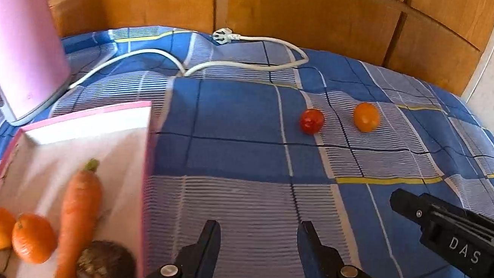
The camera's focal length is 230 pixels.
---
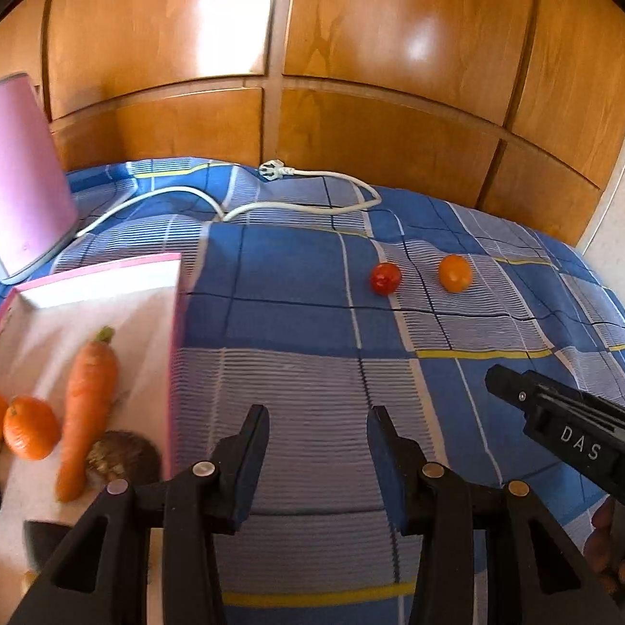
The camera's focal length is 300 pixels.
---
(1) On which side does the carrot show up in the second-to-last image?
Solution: Left.
